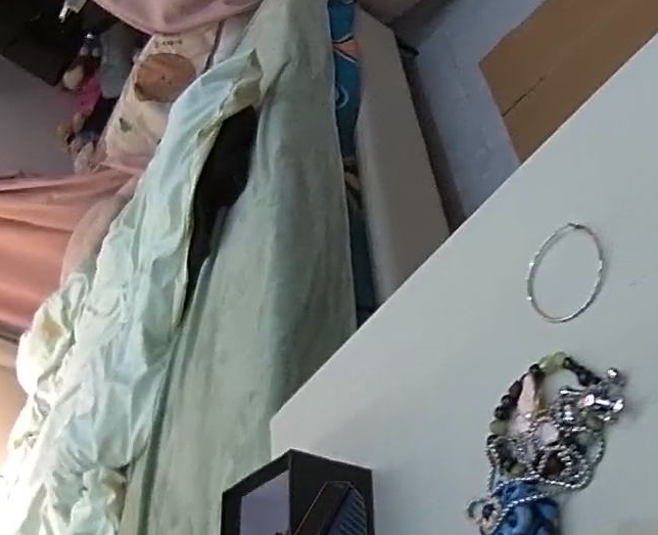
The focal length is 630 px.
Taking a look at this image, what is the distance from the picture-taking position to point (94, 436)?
0.951 meters

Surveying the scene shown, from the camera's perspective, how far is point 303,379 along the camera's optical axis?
0.604m

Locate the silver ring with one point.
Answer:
[565, 274]

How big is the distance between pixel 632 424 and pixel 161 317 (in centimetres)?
78.1

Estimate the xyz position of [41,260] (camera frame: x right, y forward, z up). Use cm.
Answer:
(-110.6, 221.8, 5.2)

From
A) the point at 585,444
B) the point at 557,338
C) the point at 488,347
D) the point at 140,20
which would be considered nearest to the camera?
the point at 585,444

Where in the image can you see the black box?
[290,514]

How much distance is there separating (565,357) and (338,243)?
0.537 m

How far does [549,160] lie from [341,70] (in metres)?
0.925

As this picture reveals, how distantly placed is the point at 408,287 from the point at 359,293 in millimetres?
377

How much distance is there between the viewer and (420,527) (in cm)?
32.2

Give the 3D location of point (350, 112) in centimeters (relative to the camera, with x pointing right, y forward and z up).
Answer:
(3.0, 110.7, 27.5)

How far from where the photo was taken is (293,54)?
3.704ft

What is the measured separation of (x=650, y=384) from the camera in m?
0.229

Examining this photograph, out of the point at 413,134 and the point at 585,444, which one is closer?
the point at 585,444

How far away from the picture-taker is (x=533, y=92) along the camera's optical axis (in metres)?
1.150

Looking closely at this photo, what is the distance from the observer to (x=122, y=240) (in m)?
1.418

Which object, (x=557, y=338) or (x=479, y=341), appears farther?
(x=479, y=341)

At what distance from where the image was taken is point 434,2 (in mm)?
1730
